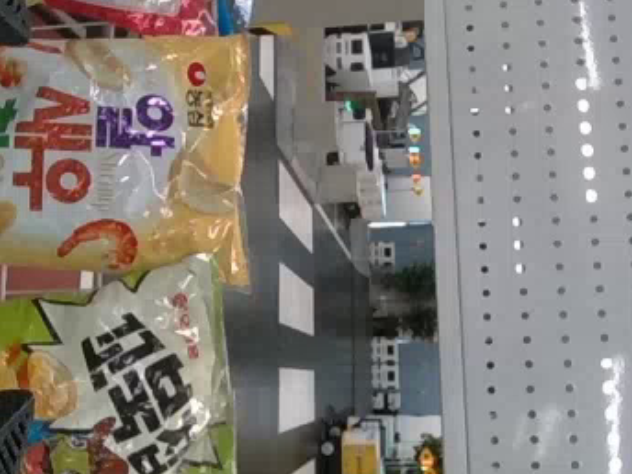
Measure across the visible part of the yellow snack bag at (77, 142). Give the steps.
Actual size ≈ 15.3 cm
Endpoints: (73, 269), (81, 41)
Size in the image = √((81 − 73)² + (269 − 41)²) = 228 px
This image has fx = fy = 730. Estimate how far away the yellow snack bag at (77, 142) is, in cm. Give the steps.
Distance from the camera = focal length × actual size ÷ size in the image = 730 × 15.3 ÷ 228 = 49.0 cm
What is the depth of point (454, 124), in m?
0.511
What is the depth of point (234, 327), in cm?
480.8
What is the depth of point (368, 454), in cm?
703.9
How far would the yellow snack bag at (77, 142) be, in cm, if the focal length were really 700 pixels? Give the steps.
Distance from the camera = focal length × actual size ÷ size in the image = 700 × 15.3 ÷ 228 = 47.0 cm
